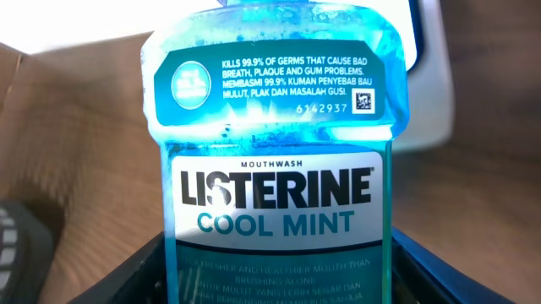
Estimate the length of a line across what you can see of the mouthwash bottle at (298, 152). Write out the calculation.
Actual span ≈ 5.8 cm
Opposite edges: (161, 152), (390, 152)
Apparent span = 390 − 161 = 229 px
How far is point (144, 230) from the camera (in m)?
0.298
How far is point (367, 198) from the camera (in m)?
0.066
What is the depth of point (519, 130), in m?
0.165
